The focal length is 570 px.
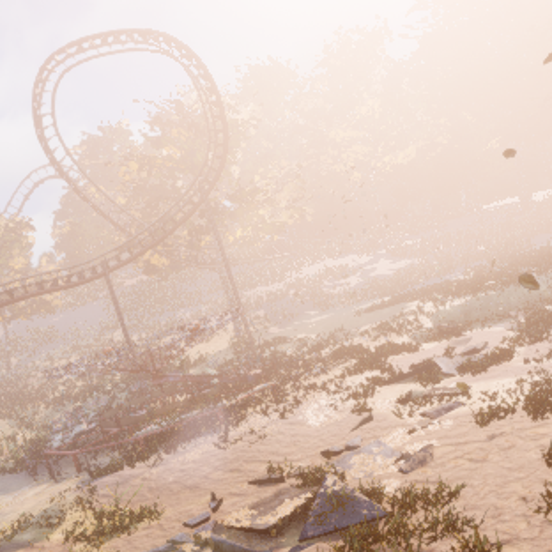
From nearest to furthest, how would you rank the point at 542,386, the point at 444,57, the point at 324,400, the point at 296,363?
1. the point at 542,386
2. the point at 324,400
3. the point at 296,363
4. the point at 444,57

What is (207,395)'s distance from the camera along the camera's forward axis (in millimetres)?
23289

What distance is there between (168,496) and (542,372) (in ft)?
37.7

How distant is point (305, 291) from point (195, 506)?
43759 millimetres

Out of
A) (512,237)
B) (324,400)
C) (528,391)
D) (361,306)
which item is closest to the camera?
(528,391)

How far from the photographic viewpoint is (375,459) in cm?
1362

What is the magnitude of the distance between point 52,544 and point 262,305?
45690mm

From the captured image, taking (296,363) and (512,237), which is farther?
(512,237)

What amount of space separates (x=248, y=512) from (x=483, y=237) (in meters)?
57.3

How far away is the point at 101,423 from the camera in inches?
975

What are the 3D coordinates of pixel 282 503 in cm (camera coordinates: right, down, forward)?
(11, 513, 1231)

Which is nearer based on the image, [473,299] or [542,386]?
[542,386]

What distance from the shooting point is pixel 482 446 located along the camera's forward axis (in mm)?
12800

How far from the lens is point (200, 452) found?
59.6 ft

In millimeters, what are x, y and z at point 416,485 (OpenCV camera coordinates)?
(2881, 4399, 11683)

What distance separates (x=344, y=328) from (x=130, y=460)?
20.8m

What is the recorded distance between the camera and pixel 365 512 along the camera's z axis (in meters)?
10.8

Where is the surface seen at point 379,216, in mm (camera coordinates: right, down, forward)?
(13622, -7548, 78844)

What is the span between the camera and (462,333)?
89.4ft

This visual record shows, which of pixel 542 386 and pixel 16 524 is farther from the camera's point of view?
pixel 16 524

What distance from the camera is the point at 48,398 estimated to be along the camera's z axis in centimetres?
4492

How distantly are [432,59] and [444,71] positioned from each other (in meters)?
15.3

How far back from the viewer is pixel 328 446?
1596 centimetres
